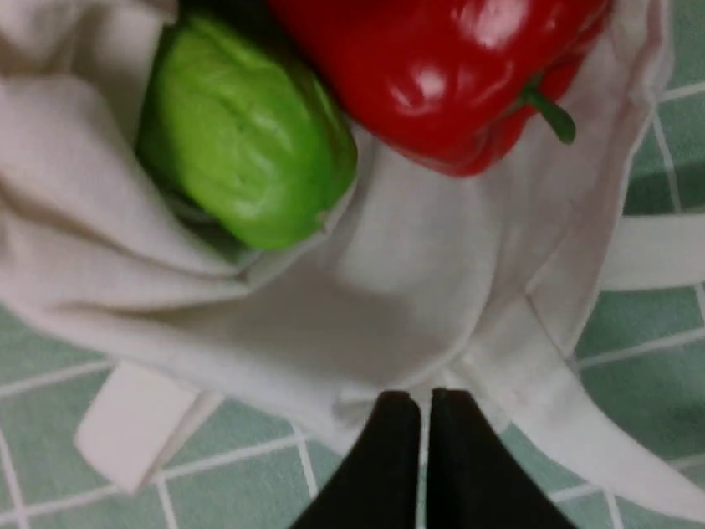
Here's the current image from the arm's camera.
What's the depth of point (375, 334) in this frame?
A) 22.5 cm
B) 9.4 cm
C) 14.5 cm
-> A)
Camera-to-point (565, 510) range?
A) 50.2 cm
B) 24.8 cm
-> B)
Say the depth of point (348, 495).
A) 8.5 cm
B) 2.5 cm
C) 4.6 cm
-> A)
